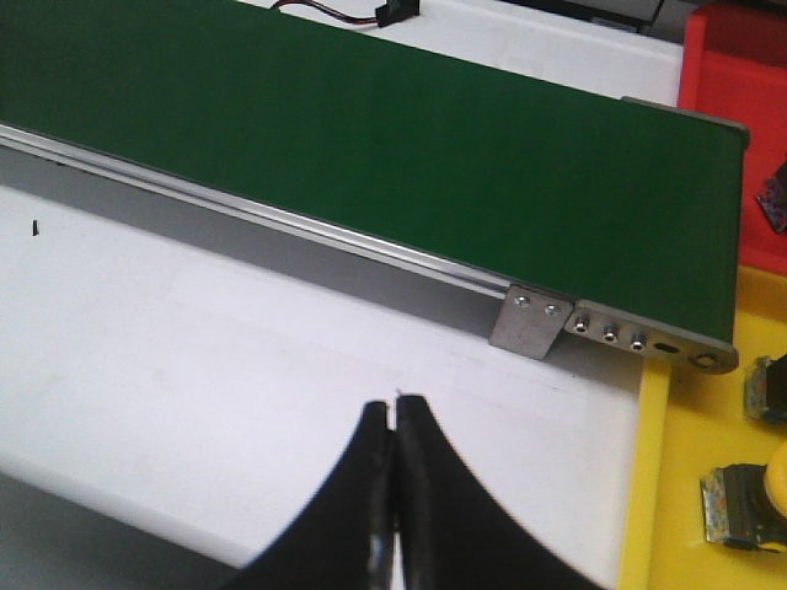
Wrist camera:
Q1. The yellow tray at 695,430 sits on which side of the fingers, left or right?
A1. right

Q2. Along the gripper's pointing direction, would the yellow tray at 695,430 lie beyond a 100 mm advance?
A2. yes

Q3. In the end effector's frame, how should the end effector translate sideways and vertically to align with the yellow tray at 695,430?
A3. 166 mm to the right, 127 mm down

